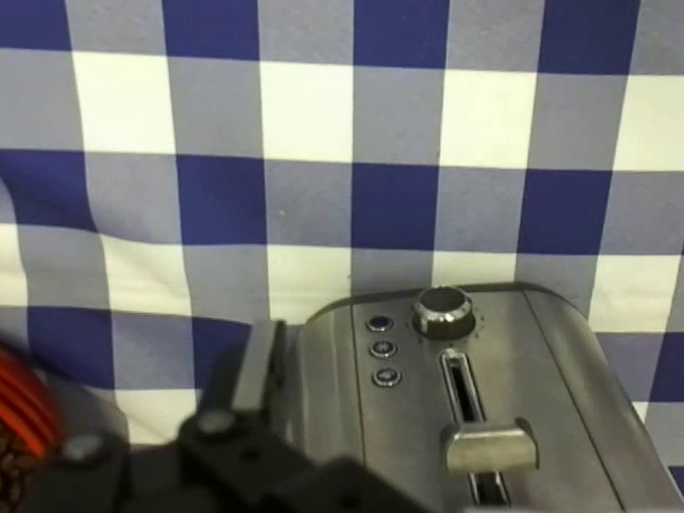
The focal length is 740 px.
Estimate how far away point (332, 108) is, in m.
0.322
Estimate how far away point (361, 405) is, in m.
0.284
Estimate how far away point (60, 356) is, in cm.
37.6
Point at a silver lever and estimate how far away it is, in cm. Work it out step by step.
Position in the image: (491, 448)
Edges: (445, 451), (536, 443)
Apparent span = √((536 - 445)² + (451 - 443)²) = 91 px
True span ≈ 3.0 cm
Distance from the camera = focal length × true span / apparent span = 740 × 3.0 / 91 = 24.4 cm
